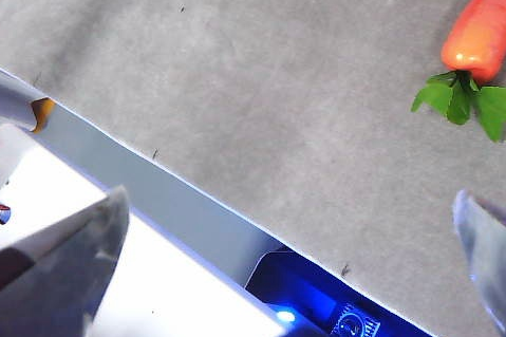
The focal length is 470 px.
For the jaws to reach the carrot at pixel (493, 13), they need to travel 5.6 in right, 0.6 in up and 9.1 in forward.
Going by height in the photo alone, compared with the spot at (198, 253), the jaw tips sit higher.
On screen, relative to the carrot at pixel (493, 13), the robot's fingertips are lower.
